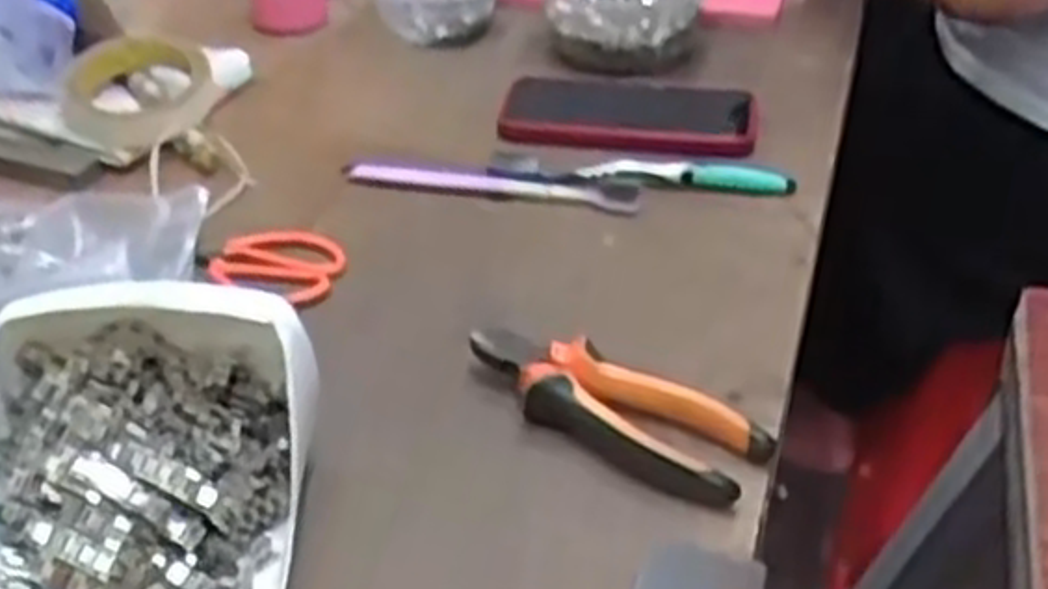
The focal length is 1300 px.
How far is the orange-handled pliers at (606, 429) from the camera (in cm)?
61.6
